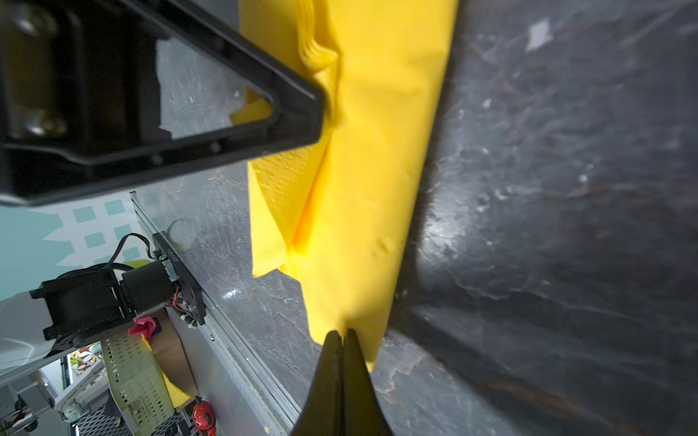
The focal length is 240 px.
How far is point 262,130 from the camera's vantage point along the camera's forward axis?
7.3 centimetres

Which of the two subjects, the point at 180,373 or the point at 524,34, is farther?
the point at 180,373

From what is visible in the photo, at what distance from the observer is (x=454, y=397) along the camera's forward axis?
90 millimetres

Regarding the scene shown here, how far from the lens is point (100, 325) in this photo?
0.973 ft

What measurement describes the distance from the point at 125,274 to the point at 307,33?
43.0 centimetres

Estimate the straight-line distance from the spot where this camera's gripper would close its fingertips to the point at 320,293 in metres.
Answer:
0.021

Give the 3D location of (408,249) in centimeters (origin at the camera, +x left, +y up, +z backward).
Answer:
(-2.3, -1.3, -8.7)

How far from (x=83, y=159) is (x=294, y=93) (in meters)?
0.056

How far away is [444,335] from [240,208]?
0.146 m

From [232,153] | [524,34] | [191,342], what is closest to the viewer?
[524,34]

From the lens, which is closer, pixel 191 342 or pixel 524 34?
pixel 524 34

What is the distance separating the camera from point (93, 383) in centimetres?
91.8

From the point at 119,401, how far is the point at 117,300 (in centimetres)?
41.5

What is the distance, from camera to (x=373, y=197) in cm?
7.6

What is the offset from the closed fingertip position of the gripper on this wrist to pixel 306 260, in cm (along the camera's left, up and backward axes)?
(1.4, 3.1, -0.5)

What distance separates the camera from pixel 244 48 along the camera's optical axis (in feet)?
0.218

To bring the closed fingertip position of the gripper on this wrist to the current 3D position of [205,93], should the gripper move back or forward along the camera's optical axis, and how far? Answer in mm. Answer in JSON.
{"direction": "forward", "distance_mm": 67}

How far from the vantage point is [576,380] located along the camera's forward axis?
0.063 m

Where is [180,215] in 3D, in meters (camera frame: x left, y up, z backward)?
(0.199, -0.008, -0.299)

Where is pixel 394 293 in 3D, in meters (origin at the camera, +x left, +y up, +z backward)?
(-0.021, -0.031, -0.096)

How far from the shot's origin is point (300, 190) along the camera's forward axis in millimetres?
86

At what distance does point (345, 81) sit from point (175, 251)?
1.352 feet

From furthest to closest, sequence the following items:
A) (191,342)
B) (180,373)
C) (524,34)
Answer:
(180,373), (191,342), (524,34)

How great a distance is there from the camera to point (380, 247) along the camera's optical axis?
80 mm

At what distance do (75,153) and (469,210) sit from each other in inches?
4.07

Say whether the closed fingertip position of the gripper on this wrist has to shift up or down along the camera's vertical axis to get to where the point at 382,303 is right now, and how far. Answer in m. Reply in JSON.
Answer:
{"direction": "up", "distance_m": 0.019}

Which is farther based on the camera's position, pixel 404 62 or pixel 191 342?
pixel 191 342
